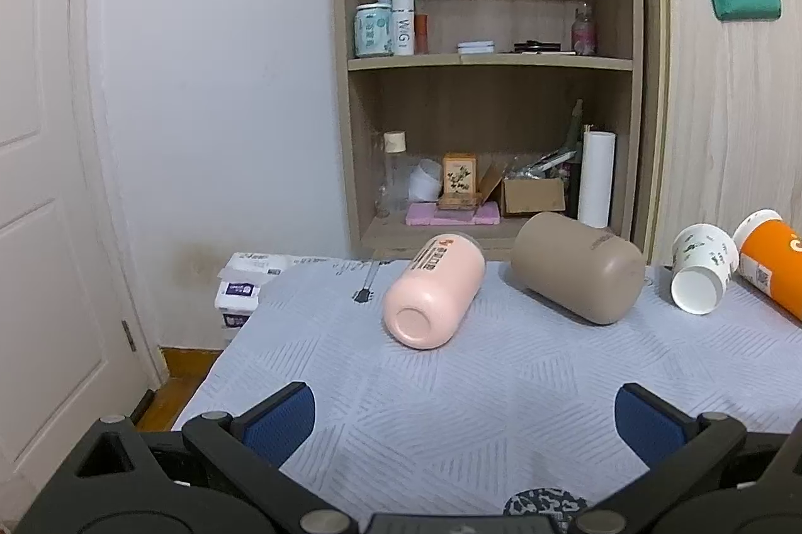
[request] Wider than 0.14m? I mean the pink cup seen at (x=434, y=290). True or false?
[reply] False
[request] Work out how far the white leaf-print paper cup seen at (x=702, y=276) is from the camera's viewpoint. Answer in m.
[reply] 0.386
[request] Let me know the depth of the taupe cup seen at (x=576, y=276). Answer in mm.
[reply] 373
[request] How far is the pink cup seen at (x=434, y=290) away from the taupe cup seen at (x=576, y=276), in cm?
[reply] 11.7
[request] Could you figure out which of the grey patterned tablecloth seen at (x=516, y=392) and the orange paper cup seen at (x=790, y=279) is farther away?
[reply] orange paper cup
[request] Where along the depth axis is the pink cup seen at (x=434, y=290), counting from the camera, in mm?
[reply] 342
